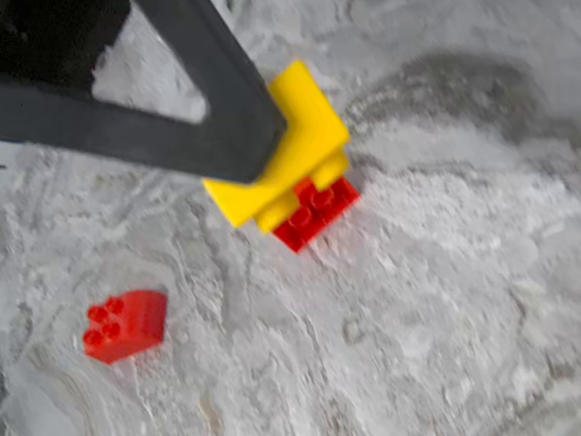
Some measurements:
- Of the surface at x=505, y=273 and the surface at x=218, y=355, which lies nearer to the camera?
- the surface at x=505, y=273
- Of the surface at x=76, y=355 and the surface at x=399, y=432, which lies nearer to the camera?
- the surface at x=399, y=432
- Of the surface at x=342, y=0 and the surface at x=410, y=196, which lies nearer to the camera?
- the surface at x=410, y=196
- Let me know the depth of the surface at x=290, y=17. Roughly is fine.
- about 0.45m
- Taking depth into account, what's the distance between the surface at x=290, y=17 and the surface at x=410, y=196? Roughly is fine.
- about 0.20m
